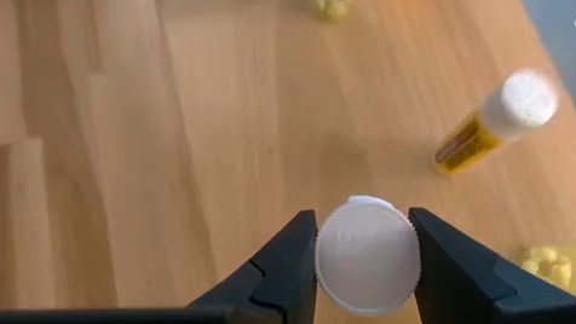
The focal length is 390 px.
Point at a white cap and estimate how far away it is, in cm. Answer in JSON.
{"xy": [368, 254], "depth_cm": 9.2}
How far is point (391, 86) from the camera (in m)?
0.199
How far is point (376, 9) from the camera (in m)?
0.210
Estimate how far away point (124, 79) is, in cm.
34.7
